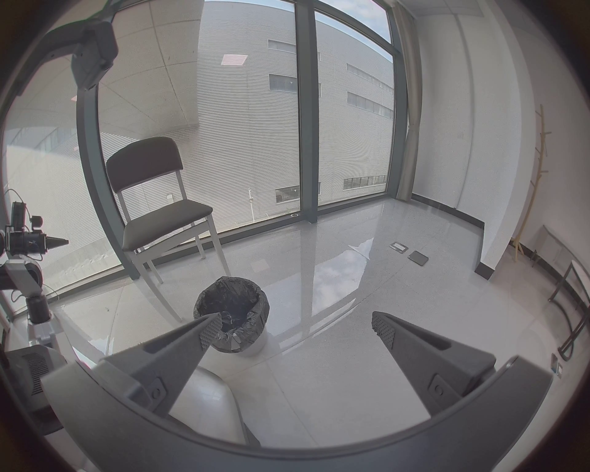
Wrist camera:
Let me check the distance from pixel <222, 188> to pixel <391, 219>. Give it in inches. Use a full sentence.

Measured in 3D, the distance from pixel <222, 188> to pixel <391, 219> is 61.1 inches.

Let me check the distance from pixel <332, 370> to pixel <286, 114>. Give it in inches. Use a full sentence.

Measured in 3D, the distance from pixel <332, 370> to pixel <286, 114> is 60.7 inches.

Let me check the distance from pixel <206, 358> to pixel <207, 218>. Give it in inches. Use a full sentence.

Measured in 3D, the distance from pixel <206, 358> to pixel <207, 218> is 22.4 inches.

